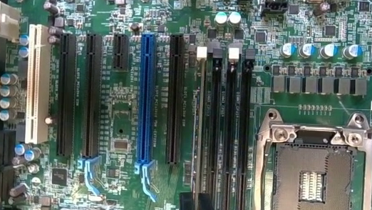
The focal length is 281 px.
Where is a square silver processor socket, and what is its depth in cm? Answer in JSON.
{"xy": [315, 185], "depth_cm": 19.0}
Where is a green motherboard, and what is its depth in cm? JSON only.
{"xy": [124, 113], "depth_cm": 20.8}
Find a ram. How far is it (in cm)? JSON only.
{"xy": [196, 136], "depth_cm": 20.0}
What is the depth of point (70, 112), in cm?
20.8
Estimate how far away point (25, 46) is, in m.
0.211
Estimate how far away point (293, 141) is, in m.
0.191
